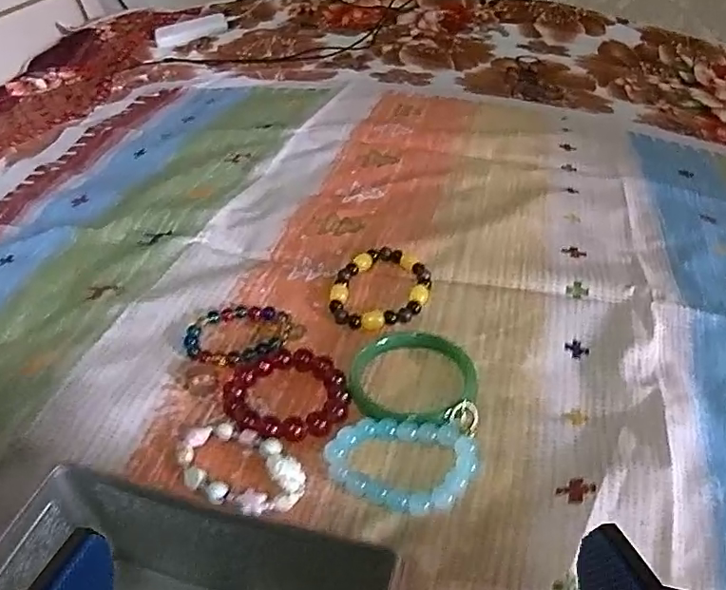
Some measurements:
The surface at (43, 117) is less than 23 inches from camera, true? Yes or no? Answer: no
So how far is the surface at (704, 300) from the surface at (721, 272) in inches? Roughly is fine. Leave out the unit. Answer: 2
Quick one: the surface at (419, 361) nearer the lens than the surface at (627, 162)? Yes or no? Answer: yes
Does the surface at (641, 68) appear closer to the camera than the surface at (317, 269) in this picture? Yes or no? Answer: no
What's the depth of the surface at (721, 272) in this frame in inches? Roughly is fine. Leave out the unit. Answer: 16
